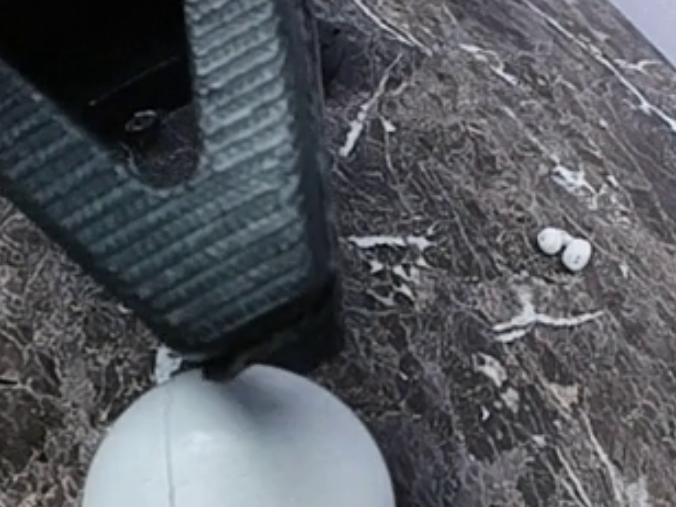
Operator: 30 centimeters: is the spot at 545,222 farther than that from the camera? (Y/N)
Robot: Y.
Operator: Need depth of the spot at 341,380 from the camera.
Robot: 26.9 centimeters.
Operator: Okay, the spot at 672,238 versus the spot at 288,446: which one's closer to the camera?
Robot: The spot at 288,446.
